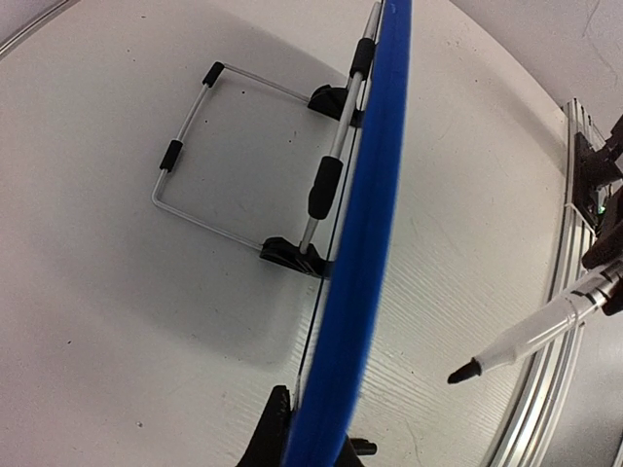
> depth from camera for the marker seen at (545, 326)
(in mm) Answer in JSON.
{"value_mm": 63}
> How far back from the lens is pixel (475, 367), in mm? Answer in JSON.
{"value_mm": 64}
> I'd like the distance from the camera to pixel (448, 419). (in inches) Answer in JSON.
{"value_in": 10.4}
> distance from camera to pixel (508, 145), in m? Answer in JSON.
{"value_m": 0.402}
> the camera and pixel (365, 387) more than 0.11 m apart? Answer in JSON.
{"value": true}
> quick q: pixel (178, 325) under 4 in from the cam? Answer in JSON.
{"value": false}
